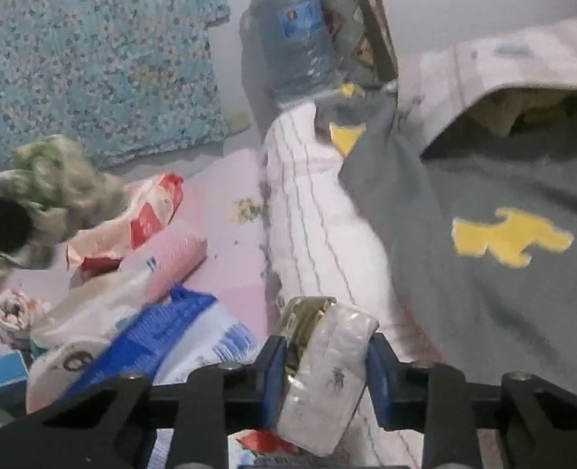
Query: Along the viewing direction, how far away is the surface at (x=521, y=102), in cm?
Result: 35.8 cm.
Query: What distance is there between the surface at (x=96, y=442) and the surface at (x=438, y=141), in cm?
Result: 37.4 cm.
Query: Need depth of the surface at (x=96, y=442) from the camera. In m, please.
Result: 0.062 m.
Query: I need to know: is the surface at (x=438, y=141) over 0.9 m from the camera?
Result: No.
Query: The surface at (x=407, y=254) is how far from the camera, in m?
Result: 0.260 m.
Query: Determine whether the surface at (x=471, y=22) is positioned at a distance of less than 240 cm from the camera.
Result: Yes.
